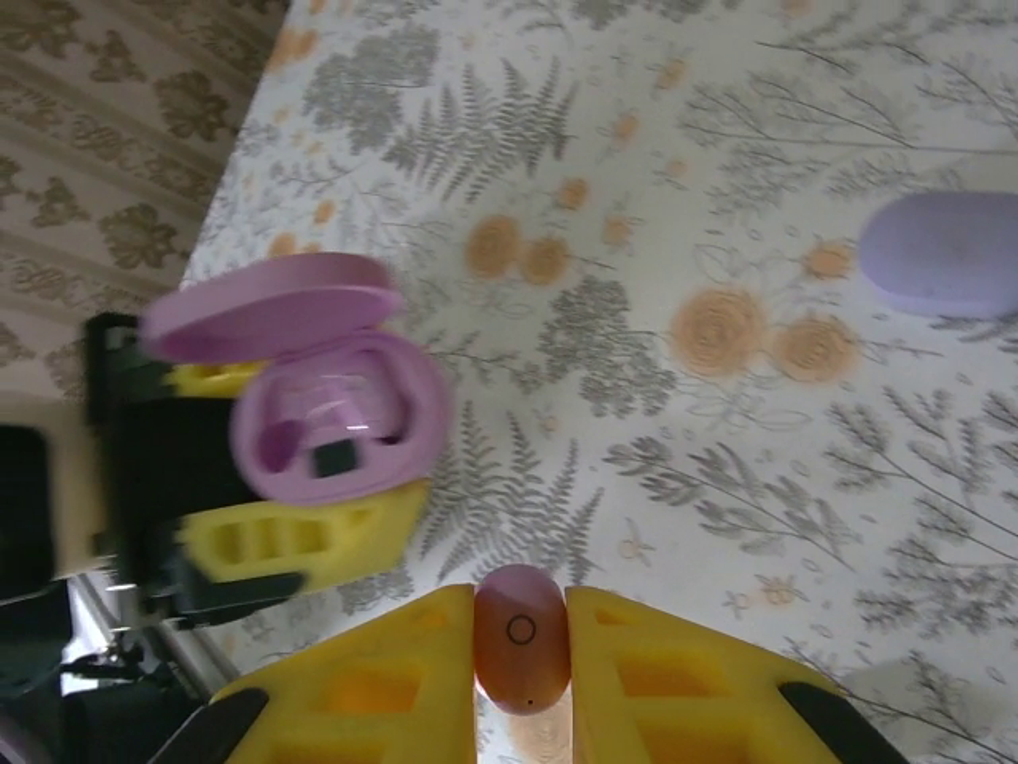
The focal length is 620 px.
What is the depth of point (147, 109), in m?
0.590
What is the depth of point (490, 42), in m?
0.406
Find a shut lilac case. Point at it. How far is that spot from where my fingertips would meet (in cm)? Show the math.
Where the fingertips would meet: at (521, 618), depth ~ 9.3 cm
Shut lilac case: at (942, 257), depth ~ 21.0 cm
Ahead = object depth - fingertip depth = 21.0 - 9.3 = 11.7 cm
Right of the fingertips ~ 14.5 cm
Down from the fingertips ~ -7.8 cm
Total distance = sqrt(ahead**2 + right**2 + down**2) = sqrt(11.7**2 + 14.5**2 + (-7.8)**2) = 20.2 cm
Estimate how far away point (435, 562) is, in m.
0.341
